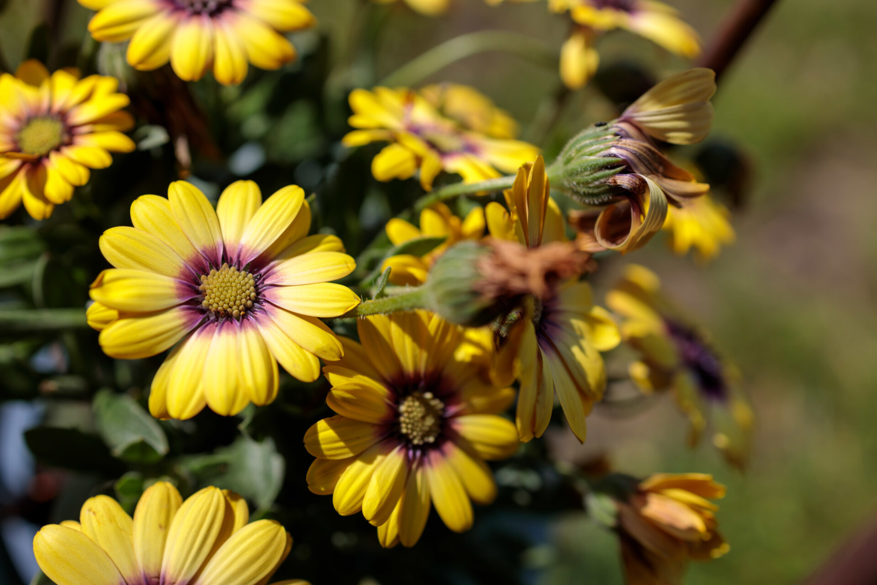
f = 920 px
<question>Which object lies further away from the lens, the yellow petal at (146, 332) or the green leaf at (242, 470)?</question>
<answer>The green leaf</answer>
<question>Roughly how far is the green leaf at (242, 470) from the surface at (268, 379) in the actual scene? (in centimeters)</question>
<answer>5 centimeters</answer>
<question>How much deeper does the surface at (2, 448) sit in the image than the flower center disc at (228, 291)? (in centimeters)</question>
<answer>11 centimeters</answer>
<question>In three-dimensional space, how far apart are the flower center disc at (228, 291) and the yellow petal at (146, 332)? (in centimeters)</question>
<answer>2 centimeters</answer>
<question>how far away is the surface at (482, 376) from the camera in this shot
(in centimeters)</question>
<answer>22 centimeters</answer>
